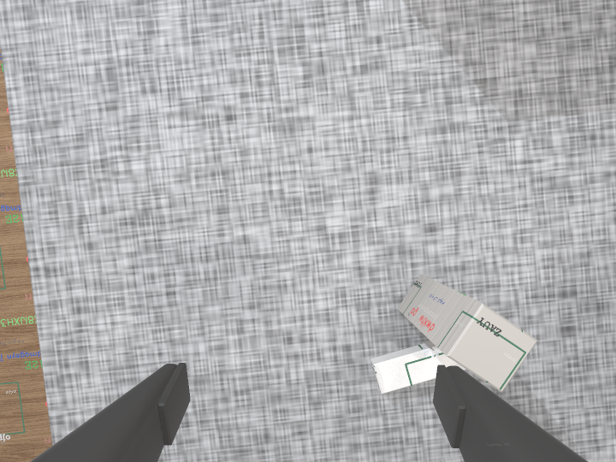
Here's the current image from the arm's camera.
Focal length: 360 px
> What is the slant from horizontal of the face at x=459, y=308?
90°
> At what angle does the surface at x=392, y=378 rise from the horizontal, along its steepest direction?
0°
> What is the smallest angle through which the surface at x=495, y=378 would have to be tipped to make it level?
0°
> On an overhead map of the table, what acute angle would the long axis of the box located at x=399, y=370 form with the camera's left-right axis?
16°
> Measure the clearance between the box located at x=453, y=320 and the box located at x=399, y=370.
0.4 cm
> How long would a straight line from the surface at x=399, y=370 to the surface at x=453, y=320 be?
7.1 cm
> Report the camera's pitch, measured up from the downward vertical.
2°
